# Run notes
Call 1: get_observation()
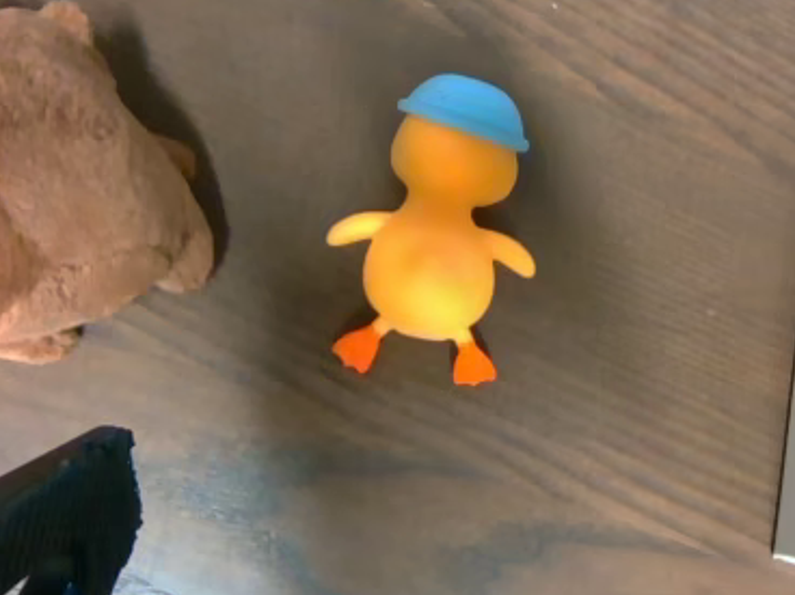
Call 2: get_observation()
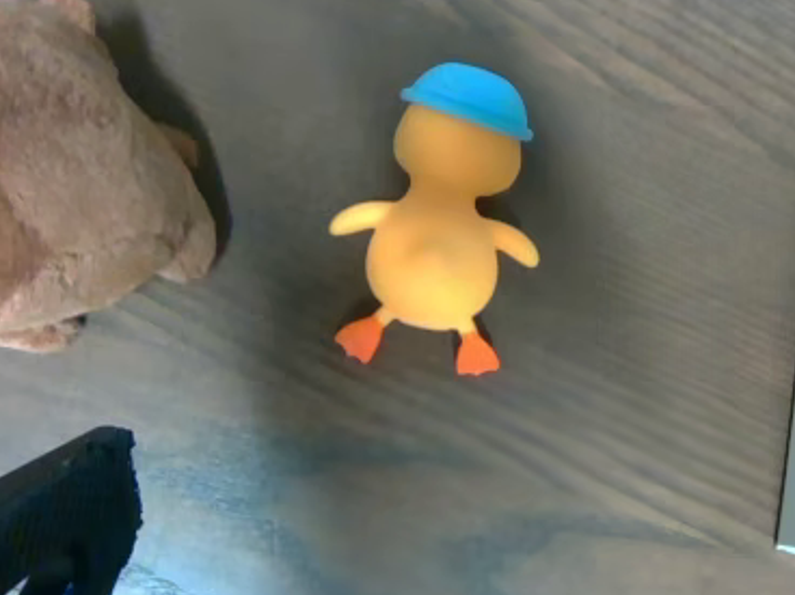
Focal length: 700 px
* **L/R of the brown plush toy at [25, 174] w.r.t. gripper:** left
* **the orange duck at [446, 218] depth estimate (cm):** 25.7
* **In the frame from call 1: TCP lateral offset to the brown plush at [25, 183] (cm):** 12.0 left
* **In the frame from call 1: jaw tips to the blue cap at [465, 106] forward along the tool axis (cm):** 18.5
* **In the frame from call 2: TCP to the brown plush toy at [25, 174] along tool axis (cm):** 10.6
